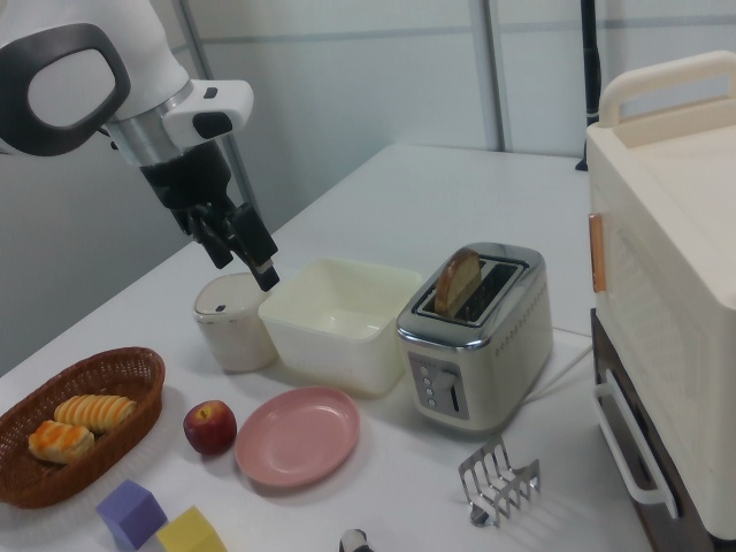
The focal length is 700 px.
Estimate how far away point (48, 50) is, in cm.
51.4
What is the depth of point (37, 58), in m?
0.51
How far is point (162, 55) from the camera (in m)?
0.59
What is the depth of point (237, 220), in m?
0.65
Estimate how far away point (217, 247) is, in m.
0.78
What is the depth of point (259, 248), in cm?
68.9
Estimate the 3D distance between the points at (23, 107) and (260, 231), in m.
0.23
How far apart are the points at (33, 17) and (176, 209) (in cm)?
20.5
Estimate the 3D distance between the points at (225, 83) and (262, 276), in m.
0.19
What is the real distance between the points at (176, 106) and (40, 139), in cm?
12.2
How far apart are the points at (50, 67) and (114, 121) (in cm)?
9.6
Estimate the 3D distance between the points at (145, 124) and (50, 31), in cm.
10.5
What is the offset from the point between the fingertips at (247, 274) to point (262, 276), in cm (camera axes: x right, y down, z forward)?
2.4, 0.2, -5.3
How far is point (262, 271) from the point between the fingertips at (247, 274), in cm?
6.3
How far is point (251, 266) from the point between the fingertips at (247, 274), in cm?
6.8
